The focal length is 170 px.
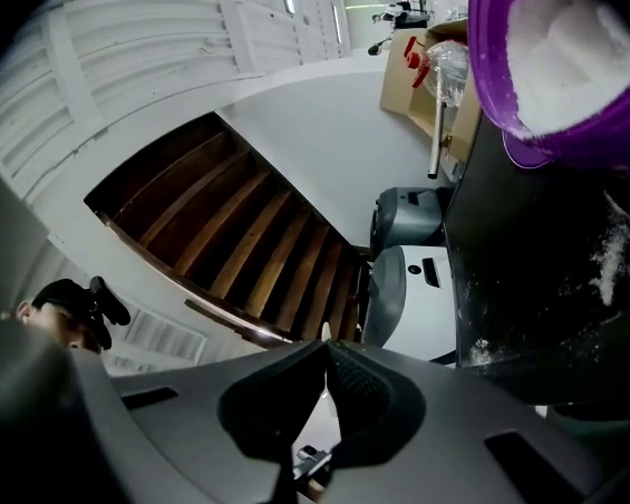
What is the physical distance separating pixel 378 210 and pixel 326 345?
1190 mm

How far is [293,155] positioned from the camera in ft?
4.634

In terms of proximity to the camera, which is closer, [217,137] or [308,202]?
[217,137]

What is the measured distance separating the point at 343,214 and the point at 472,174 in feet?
4.773

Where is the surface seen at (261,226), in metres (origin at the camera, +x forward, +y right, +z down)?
(1.344, -0.436, -0.205)

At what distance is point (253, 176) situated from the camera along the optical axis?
1.491 m

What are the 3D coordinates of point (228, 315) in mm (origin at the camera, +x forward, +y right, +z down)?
(1274, -726, 515)

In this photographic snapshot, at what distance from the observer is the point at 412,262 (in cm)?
63.0

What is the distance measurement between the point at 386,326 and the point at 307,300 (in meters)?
1.073

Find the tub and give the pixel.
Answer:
[568,54]

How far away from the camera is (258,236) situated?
1.278m

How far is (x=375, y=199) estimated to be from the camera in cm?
150.5

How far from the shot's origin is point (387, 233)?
1055 mm

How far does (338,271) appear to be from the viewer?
1.873 m

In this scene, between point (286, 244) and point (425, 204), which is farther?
point (286, 244)

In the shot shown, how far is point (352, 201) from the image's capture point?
1603mm

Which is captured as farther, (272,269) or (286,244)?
(286,244)

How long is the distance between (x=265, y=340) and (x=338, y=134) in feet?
6.633
